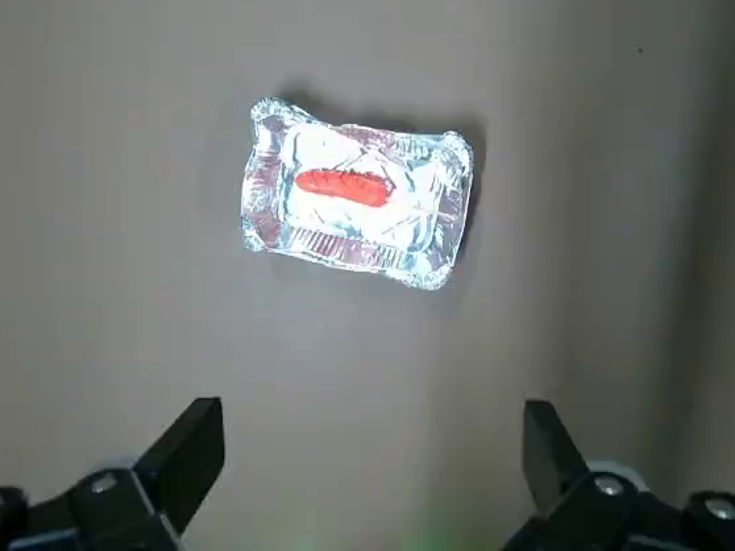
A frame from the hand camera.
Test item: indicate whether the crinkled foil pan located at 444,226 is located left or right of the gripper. With the gripper as reference, the crinkled foil pan located at 444,226 sits to the right.
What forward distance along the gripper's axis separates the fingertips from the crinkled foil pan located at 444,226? The along-axis distance from the fingertips to the crinkled foil pan located at 444,226 works out to 14.8 inches.
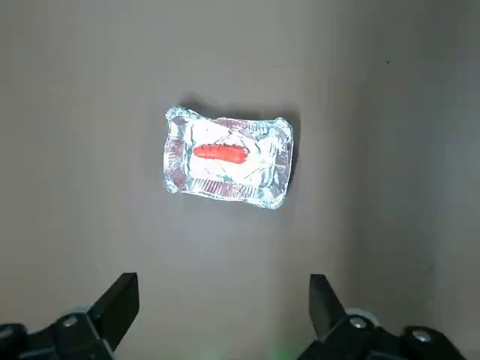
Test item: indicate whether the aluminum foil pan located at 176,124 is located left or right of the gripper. With the gripper as reference, the aluminum foil pan located at 176,124 sits to the left.
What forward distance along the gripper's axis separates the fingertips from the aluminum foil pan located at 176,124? The along-axis distance from the fingertips to the aluminum foil pan located at 176,124 works out to 15.0 inches.
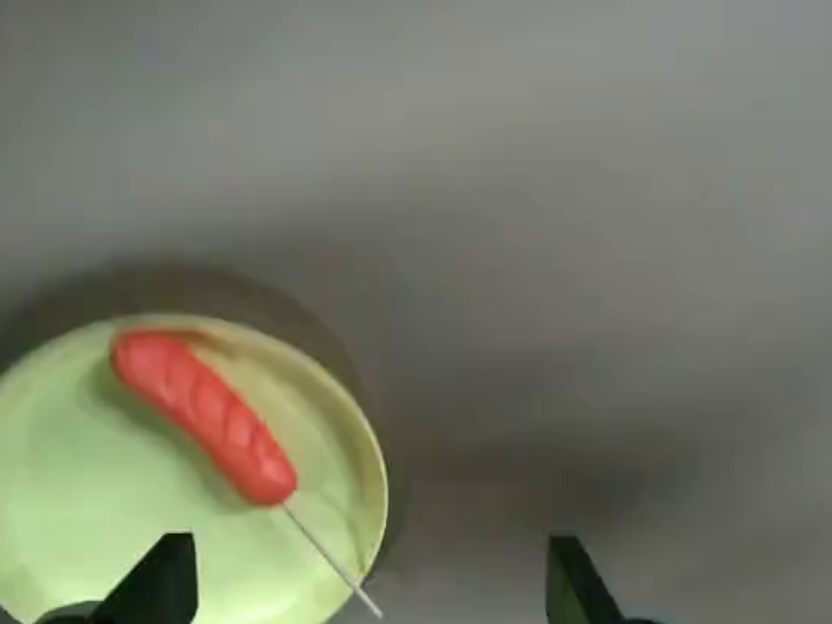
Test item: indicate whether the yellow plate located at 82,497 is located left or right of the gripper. With the gripper as reference, the yellow plate located at 82,497 sits to the left.
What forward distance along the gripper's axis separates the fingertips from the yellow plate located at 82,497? The along-axis distance from the fingertips to the yellow plate located at 82,497 works out to 4.4 inches.
